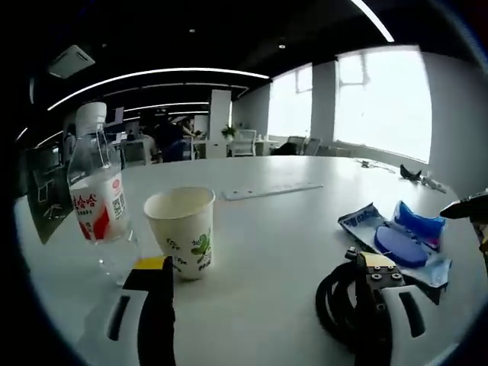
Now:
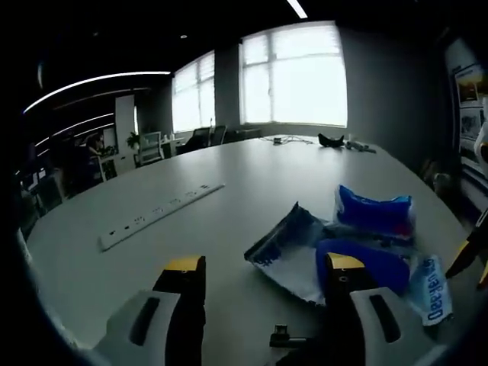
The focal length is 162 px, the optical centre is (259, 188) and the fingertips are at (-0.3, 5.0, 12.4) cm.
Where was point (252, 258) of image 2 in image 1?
[342, 221]
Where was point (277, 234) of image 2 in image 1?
[358, 215]
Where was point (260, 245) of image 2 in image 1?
[347, 217]
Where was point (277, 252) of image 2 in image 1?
[355, 223]
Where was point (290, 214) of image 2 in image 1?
[366, 207]
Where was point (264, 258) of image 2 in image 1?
[349, 223]
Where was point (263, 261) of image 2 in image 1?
[348, 224]
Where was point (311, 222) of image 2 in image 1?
[377, 216]
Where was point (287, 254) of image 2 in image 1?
[361, 226]
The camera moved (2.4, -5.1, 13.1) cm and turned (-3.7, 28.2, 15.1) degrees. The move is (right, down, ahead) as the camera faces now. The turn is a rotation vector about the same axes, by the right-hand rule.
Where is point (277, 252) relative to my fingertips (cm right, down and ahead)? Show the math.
Match in image 1: (355, 223)
Lens distortion: large, but it mostly cancels out here
Corrected for the turn = (355, 223) rotated by (3.7, -28.2, -15.1) degrees = (270, 195)
Disparity in y = 195 − 252 = -57 px
Pixels from centre = 195 − 188 = 7 px
Depth = (focal length × move down − pixels from centre × move ahead) / disparity = (162 × (-5.1) − 7 × 13.1) / (-57) = (-826.2 − 91.7) / (-57) = -917.9 / (-57) = 16.1 cm
Right of the camera ≈ 1.9 cm
Down from the camera ≈ 6.7 cm
From the fingertips = (right, down, depth) − fingertips = (1.9, 6.7, 16.1) − (-0.3, 5.0, 12.4) = (2.2, 1.7, 3.7) cm
Would closing now pinch that exact spot? no
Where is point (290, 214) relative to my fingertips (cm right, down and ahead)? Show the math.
Match in image 1: (366, 207)
Lens distortion: too large to triangulate
Depth ≈ 18.4 cm
Right of the camera ≈ 3.6 cm
Down from the camera ≈ 3.1 cm
From the fingertips = (right, down, depth) − fingertips = (3.6, 3.1, 18.4) − (-0.3, 5.0, 12.4) = (3.9, -1.9, 6.0) cm
Would closing now pinch that exact spot? no
